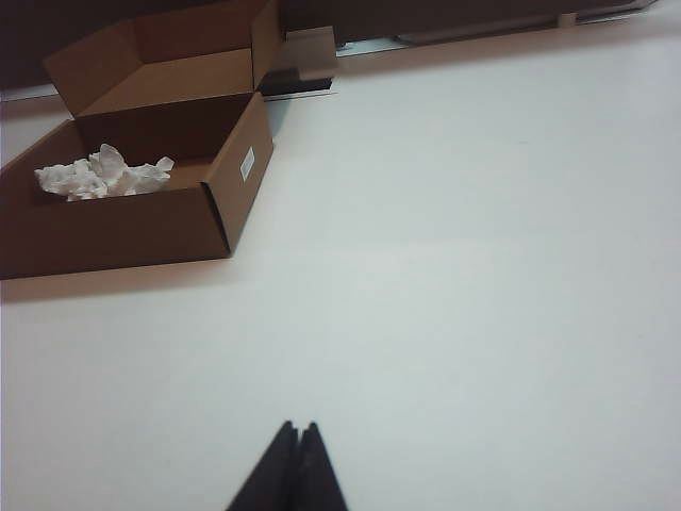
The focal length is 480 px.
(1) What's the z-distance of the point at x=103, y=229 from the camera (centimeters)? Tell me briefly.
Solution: That's 34.7 cm.
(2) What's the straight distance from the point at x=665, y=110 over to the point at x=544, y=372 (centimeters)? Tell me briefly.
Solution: 32.9 cm or so.
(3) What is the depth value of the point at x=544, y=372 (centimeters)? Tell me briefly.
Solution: That's 23.8 cm.
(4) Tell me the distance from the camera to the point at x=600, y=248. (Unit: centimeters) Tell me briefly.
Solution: Close to 30.3 cm.
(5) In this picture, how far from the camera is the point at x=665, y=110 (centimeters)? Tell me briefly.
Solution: Close to 43.4 cm.
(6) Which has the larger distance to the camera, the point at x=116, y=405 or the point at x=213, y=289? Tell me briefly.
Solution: I'd go with the point at x=213, y=289.
